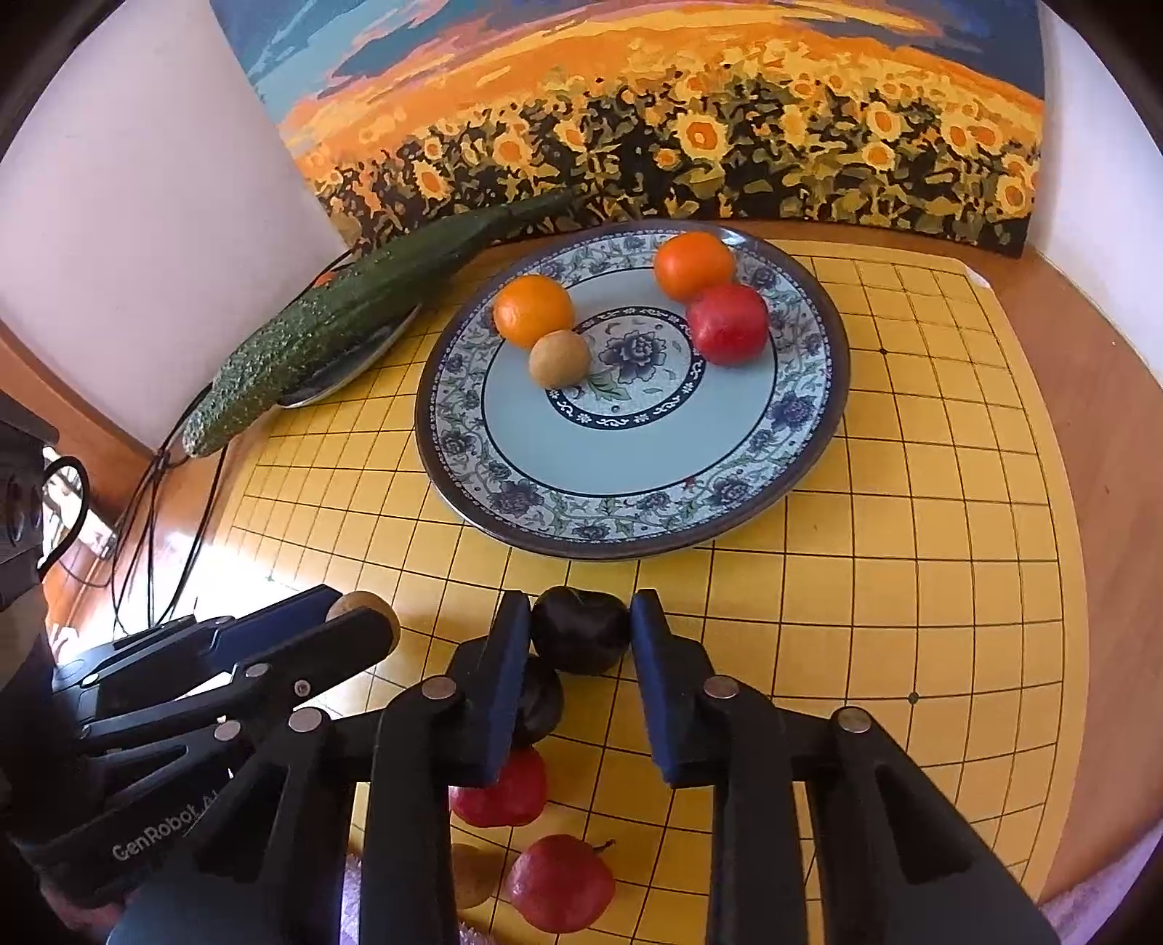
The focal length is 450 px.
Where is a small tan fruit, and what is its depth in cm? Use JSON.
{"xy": [559, 359], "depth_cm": 16.5}
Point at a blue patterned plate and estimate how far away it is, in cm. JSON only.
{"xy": [652, 457], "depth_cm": 15.4}
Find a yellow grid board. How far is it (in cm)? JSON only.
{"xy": [914, 582], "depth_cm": 11.2}
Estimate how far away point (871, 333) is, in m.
0.156
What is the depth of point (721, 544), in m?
0.139
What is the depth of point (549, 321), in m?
0.174
